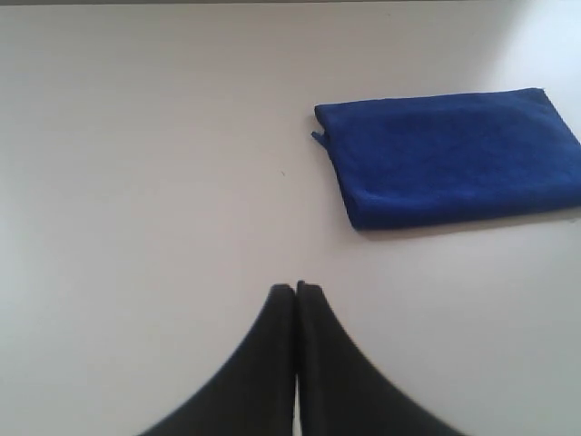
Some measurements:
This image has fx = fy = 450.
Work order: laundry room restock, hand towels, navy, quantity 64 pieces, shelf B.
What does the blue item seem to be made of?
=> Soft fabric
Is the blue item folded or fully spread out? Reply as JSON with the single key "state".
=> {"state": "folded"}
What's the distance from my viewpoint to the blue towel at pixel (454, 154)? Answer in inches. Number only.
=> 18.6
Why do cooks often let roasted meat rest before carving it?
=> Resting helps the meat hold on to its juices when it is cut.
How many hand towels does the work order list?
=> The work order lists 64 pieces.
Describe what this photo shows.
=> A dark blue cloth lies folded on a plain, pale surface, towards the upper right. The black tips of a gripper point in from the bottom edge. The rest of the surface in view is clear.
